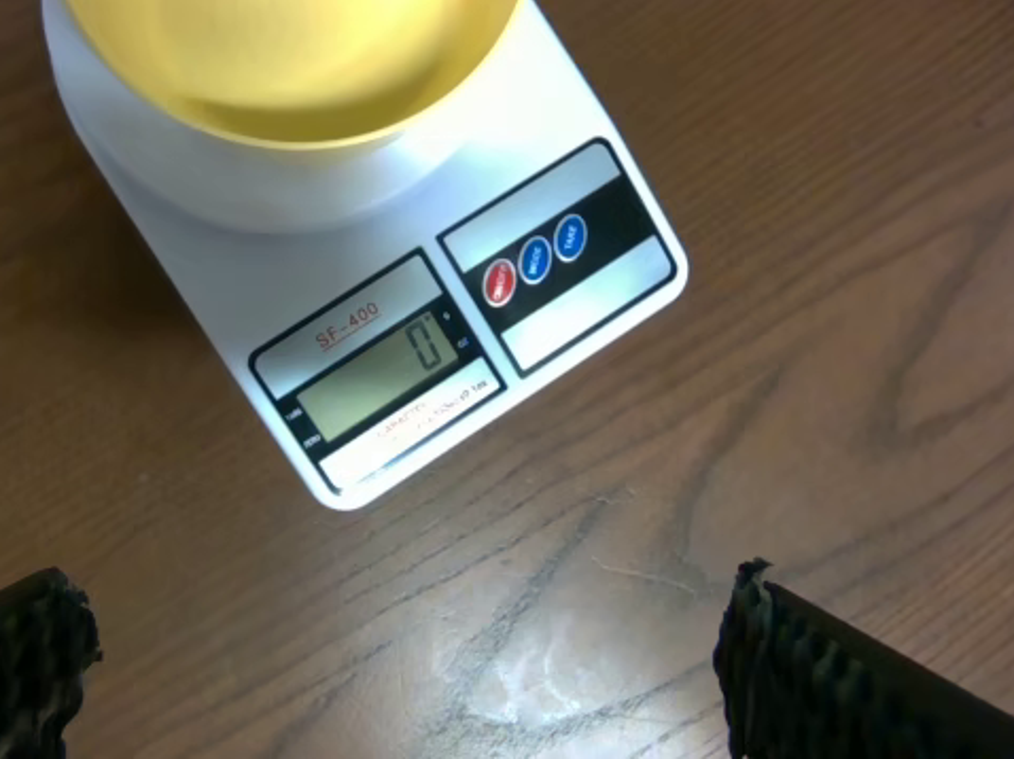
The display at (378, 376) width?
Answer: 0.7 inches
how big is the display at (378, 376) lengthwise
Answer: 2.0 inches
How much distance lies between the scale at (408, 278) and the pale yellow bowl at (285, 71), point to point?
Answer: 2.8 inches
